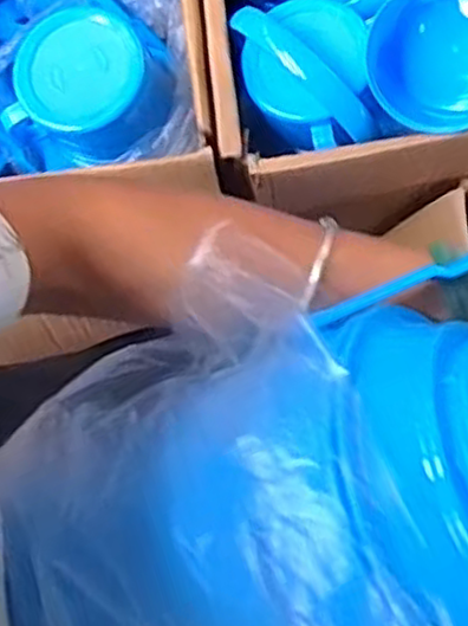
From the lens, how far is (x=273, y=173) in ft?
1.824

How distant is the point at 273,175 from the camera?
55.7cm

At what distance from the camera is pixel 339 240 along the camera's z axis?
0.395m

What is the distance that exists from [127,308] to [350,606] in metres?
0.179

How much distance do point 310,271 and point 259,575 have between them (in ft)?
0.495

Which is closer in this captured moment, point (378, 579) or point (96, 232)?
point (378, 579)

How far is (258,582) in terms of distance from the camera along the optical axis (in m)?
0.289

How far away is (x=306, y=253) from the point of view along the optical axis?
0.398 metres

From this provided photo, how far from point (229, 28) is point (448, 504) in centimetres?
40.7

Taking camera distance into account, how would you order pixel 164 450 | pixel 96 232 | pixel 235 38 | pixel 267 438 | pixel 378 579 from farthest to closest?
1. pixel 235 38
2. pixel 96 232
3. pixel 164 450
4. pixel 267 438
5. pixel 378 579

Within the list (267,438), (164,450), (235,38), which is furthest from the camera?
(235,38)

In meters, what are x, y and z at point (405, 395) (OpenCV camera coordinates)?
(0.069, 0.032, 0.324)

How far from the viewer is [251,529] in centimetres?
29.6

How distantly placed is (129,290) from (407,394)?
5.57 inches

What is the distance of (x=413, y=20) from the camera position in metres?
0.577

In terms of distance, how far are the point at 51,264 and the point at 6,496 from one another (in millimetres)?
122

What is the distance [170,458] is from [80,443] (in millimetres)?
66

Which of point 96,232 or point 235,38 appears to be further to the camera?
point 235,38

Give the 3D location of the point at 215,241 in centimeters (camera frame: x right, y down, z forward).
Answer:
(-0.8, -3.4, 38.1)

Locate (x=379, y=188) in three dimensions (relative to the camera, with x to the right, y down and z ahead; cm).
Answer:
(11.4, -9.7, 61.7)

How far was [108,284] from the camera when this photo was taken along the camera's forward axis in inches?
15.21

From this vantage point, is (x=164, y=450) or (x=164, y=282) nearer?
(x=164, y=450)

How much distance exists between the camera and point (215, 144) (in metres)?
0.560
